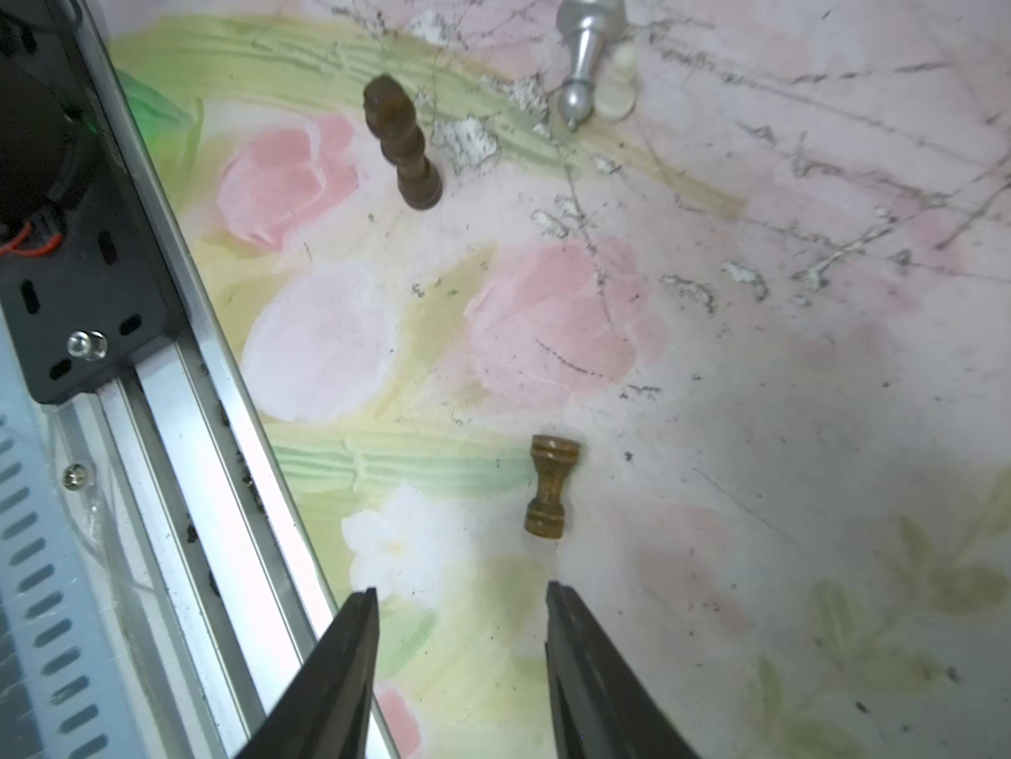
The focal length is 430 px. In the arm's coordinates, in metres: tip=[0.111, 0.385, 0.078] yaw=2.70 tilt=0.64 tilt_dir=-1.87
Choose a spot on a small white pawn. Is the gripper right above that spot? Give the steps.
Small white pawn: at (616, 74)
Spot straight below the gripper: (475, 548)
Gap right in the picture ≈ 0.056 m
Gap up in the picture ≈ 0.170 m
Picture right, in the arm's axes = (cos(yaw), sin(yaw)) = (cos(2.70), sin(2.70)) = (-0.904, 0.427)
Picture up, in the arm's axes = (-sin(yaw), cos(yaw)) = (-0.427, -0.904)
Move = gap right × picture right + gap up × picture up = 0.056 × (-0.904, 0.427) + 0.170 × (-0.427, -0.904) = (-0.123, -0.130) m
Target = tip + move = (0.111, 0.385) + (-0.123, -0.130) = (-0.012, 0.255) m
Distance to move = √((-0.123)² + (-0.130)²) = 0.179 m
Lined up (within 0.02 m)? 0.179 ≥ 0.02, so no
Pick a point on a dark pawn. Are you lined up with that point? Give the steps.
Dark pawn: at (388, 106)
Spot straight below the gripper: (475, 548)
Gap right in the picture ≈ -0.023 m
Gap up in the picture ≈ 0.126 m
Picture right, in the arm's axes = (cos(yaw), sin(yaw)) = (cos(2.70), sin(2.70)) = (-0.904, 0.427)
Picture up, in the arm's axes = (-sin(yaw), cos(yaw)) = (-0.427, -0.904)
Move = gap right × picture right + gap up × picture up = -0.023 × (-0.904, 0.427) + 0.126 × (-0.427, -0.904) = (-0.033, -0.124) m
Target = tip + move = (0.111, 0.385) + (-0.033, -0.124) = (0.078, 0.261) m
Distance to move = √((-0.033)² + (-0.124)²) = 0.128 m
Lined up (within 0.02 m)? 0.128 ≥ 0.02, so no
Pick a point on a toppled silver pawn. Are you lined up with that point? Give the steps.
Toppled silver pawn: at (595, 24)
Spot straight below the gripper: (475, 548)
Gap right in the picture ≈ 0.045 m
Gap up in the picture ≈ 0.175 m
Picture right, in the arm's axes = (cos(yaw), sin(yaw)) = (cos(2.70), sin(2.70)) = (-0.904, 0.427)
Picture up, in the arm's axes = (-sin(yaw), cos(yaw)) = (-0.427, -0.904)
Move = gap right × picture right + gap up × picture up = 0.045 × (-0.904, 0.427) + 0.175 × (-0.427, -0.904) = (-0.115, -0.139) m
Target = tip + move = (0.111, 0.385) + (-0.115, -0.139) = (-0.004, 0.246) m
Distance to move = √((-0.115)² + (-0.139)²) = 0.180 m
Lined up (within 0.02 m)? 0.180 ≥ 0.02, so no
